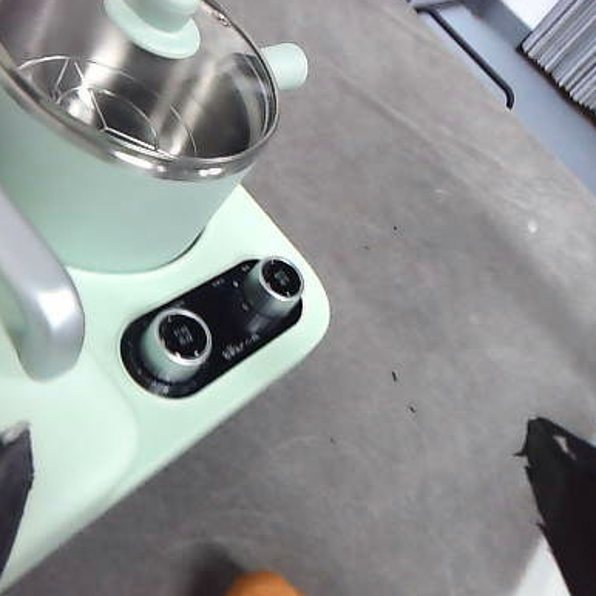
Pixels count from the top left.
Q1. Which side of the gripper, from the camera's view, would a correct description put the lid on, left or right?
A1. left

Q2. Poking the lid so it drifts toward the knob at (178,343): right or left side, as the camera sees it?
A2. left

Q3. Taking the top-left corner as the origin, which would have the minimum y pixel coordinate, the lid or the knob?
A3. the lid

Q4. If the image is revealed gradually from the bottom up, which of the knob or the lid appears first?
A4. the knob

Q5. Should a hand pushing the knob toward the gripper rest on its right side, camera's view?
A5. no

